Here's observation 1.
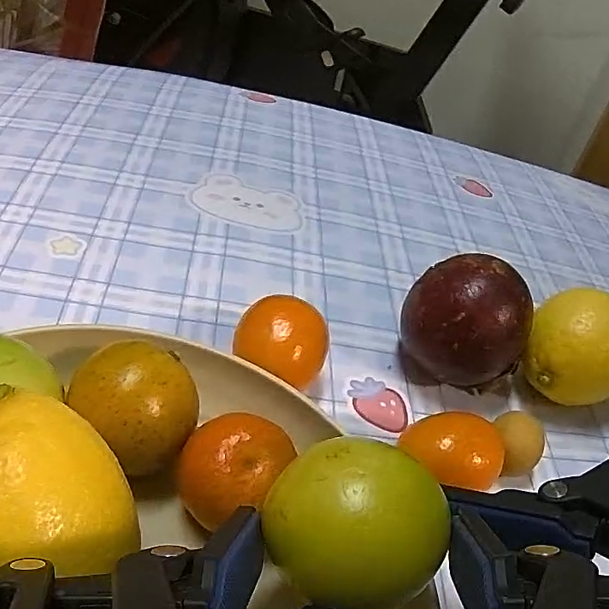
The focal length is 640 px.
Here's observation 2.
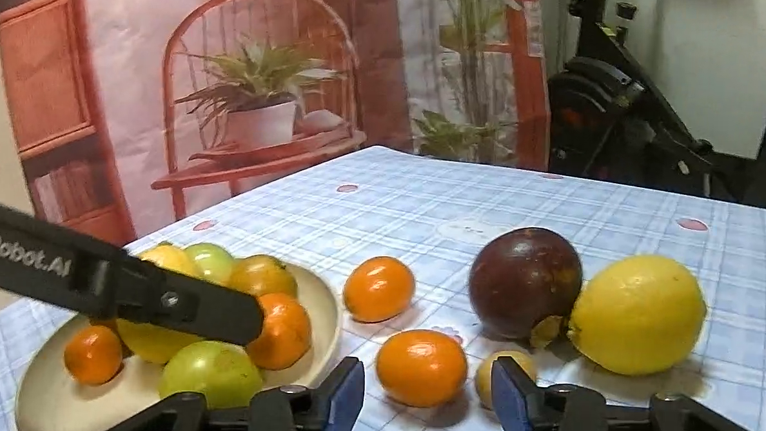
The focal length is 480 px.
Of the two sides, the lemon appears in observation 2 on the right.
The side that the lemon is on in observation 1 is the left.
